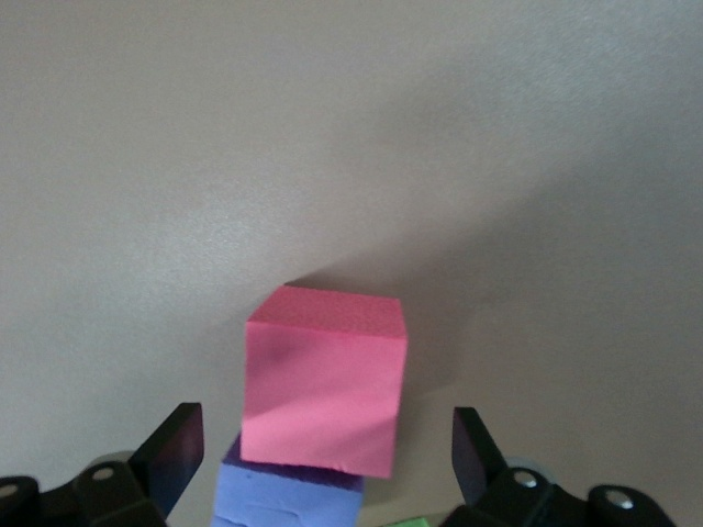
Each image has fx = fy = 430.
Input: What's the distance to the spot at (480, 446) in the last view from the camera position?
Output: 12.2 cm
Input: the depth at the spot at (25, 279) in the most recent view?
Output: 22.4 cm
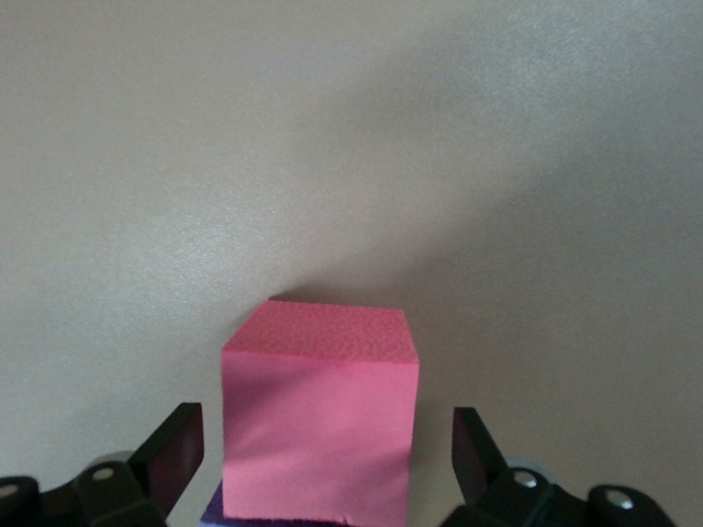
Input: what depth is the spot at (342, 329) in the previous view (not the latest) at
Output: 16.0 cm
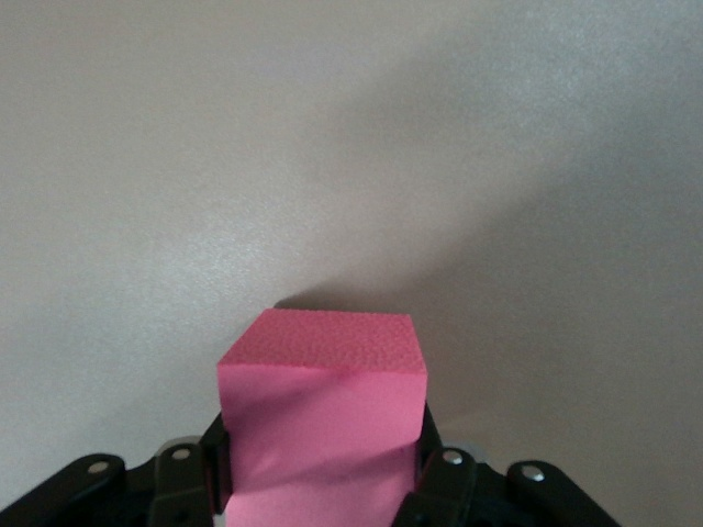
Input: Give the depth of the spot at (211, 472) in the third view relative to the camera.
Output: 11.9 cm
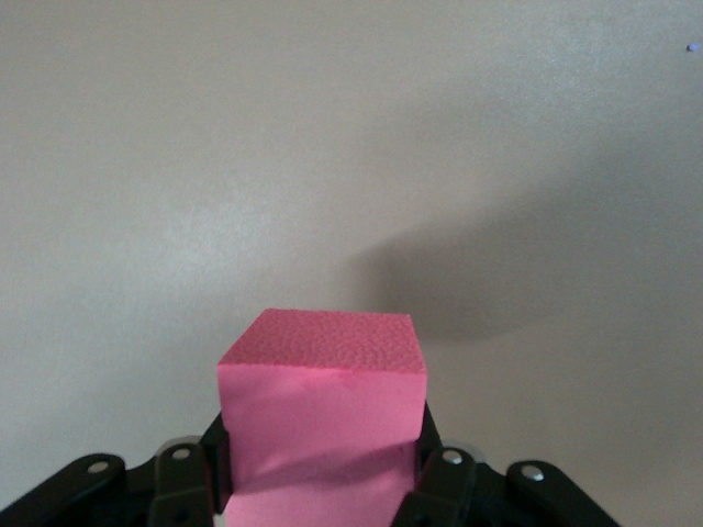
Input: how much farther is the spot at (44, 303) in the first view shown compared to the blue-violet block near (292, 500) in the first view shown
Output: 5.4 cm
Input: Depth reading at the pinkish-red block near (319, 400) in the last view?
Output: 12.2 cm
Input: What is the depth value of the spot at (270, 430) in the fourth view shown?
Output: 12.5 cm
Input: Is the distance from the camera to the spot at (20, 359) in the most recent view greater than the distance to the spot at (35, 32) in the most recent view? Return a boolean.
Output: true
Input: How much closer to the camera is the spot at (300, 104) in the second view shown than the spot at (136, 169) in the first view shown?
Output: 3.9 cm
